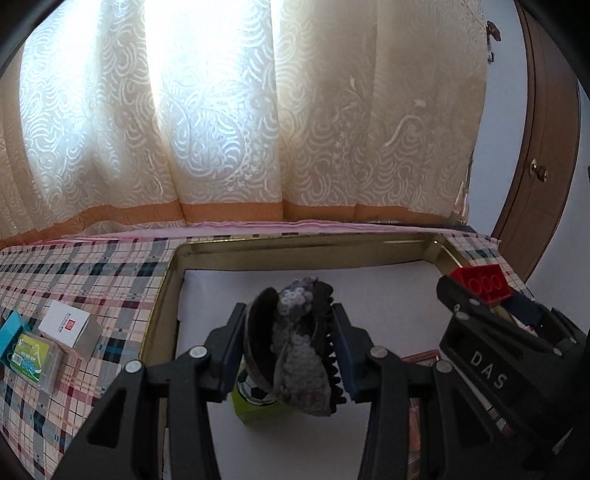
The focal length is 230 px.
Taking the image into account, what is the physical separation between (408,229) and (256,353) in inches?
12.81

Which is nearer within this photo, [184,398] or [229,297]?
[184,398]

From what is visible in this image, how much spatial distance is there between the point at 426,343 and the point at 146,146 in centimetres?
36.4

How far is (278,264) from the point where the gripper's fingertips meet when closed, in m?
0.089

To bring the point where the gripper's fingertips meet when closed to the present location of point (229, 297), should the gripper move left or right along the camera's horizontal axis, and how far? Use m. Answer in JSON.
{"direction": "left", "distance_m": 0.051}

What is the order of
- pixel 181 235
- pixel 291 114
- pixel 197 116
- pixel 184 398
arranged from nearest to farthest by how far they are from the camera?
pixel 184 398
pixel 197 116
pixel 291 114
pixel 181 235

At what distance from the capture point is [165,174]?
0.814ft

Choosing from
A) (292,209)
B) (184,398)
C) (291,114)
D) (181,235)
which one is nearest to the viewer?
(184,398)

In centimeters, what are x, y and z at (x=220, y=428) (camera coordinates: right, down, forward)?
(-4.4, 11.4, 10.9)

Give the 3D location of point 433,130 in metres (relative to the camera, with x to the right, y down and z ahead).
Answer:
(0.199, -0.167, 0.230)

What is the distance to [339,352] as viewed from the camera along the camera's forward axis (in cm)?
8.6

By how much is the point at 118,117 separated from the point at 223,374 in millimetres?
290

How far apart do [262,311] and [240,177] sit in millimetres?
208

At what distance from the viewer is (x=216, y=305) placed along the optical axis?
0.185 m

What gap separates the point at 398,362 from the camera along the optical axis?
67 mm

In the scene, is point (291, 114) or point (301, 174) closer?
point (291, 114)

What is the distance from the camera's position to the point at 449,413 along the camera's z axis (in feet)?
0.134

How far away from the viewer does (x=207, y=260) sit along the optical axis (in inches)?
7.87

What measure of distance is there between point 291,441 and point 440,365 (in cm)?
10.6

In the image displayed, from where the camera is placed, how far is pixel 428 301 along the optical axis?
198mm

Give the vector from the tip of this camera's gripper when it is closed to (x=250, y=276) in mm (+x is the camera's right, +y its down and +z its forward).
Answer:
(-35, -12, 80)

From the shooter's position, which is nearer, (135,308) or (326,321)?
(326,321)

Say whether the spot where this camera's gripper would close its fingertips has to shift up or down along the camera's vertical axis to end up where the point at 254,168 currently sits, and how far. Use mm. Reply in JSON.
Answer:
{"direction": "up", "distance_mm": 136}

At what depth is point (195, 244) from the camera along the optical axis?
0.187 m

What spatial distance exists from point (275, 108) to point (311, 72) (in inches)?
2.44

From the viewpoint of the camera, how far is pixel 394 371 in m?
0.063

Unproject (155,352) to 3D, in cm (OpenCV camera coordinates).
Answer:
(-8.6, 6.4, 11.7)
